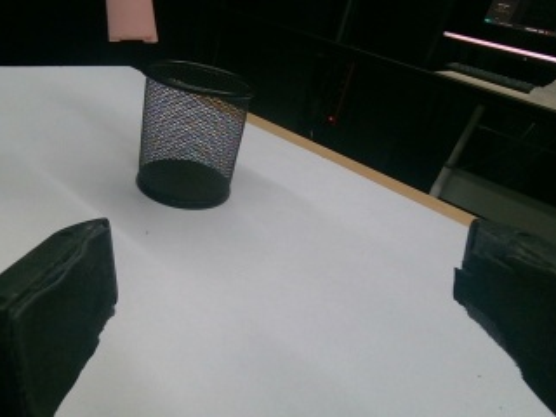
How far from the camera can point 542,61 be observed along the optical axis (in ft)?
4.414

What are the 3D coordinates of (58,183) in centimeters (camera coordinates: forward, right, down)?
(28.7, -17.3, -2.0)

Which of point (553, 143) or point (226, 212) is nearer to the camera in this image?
point (226, 212)

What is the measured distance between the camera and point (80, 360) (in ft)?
0.232

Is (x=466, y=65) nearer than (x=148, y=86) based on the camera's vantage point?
No

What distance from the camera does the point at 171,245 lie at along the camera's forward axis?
10.13 inches

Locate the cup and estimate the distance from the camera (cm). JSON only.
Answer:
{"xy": [191, 134], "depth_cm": 27.4}

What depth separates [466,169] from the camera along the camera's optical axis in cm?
162.3

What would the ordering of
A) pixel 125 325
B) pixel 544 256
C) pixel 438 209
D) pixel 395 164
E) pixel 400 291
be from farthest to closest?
pixel 395 164, pixel 438 209, pixel 400 291, pixel 125 325, pixel 544 256

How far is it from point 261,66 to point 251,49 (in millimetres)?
87

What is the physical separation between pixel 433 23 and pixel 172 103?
1.463m

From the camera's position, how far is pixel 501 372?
23.6 centimetres

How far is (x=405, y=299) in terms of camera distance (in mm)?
275

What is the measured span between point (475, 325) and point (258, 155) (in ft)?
0.909

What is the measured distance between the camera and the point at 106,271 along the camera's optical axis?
0.081 meters

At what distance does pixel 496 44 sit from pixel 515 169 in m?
0.489

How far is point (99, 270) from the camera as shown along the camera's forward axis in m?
0.077

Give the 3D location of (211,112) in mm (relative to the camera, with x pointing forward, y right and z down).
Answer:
(269, -48, -69)
